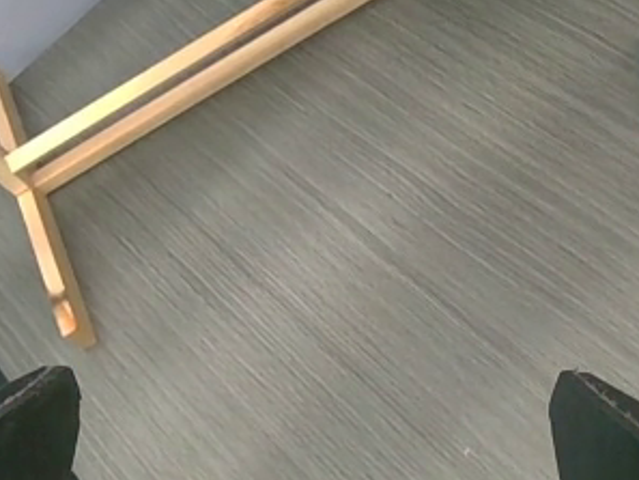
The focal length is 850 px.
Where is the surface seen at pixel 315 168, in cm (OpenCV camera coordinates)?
(-0.3, -4.6, 55.6)

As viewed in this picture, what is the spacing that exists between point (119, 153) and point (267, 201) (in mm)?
129

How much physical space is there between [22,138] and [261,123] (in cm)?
18.6

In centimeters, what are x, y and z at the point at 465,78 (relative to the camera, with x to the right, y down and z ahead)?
(9.5, -10.4, 55.4)

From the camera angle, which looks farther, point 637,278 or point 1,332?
point 1,332

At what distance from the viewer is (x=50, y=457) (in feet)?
0.439

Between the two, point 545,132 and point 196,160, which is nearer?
point 545,132

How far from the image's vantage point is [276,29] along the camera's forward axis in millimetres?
595

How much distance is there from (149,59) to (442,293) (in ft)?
0.999

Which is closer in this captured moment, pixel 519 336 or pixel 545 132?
pixel 519 336

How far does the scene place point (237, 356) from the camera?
1.670 ft

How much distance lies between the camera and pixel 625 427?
0.113 m

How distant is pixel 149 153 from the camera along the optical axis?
0.603 meters

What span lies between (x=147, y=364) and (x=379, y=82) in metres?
0.240

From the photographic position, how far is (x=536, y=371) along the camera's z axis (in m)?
0.452

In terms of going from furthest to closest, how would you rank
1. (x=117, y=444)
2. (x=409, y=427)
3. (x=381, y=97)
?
1. (x=381, y=97)
2. (x=117, y=444)
3. (x=409, y=427)

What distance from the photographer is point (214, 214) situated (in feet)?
1.846

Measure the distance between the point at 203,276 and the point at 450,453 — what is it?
197 millimetres

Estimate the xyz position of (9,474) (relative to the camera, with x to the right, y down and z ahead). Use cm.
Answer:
(-4.3, 3.3, 11.6)

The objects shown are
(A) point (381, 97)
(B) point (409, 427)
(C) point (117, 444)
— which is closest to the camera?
(B) point (409, 427)

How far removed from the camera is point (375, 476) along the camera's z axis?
451mm

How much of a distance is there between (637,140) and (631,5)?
103 mm

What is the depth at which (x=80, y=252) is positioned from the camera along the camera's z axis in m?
0.580
